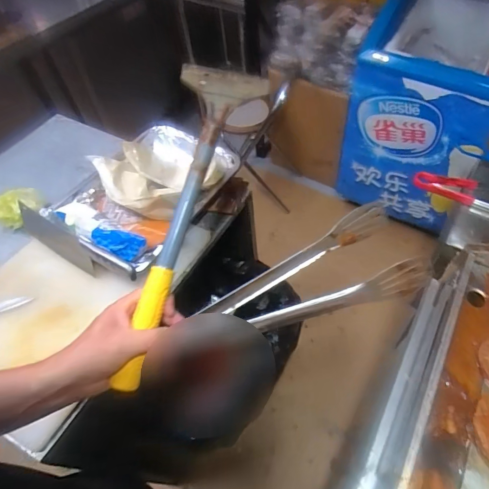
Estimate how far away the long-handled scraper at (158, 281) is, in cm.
41.7
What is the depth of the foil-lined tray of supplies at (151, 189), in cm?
76.4
